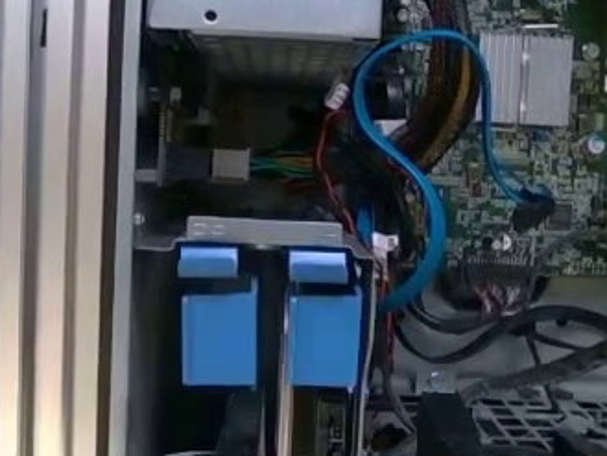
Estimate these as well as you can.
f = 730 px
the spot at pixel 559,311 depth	35.1 centimetres
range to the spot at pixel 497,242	33.9 centimetres
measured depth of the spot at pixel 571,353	35.7 centimetres
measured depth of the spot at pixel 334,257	20.7 centimetres
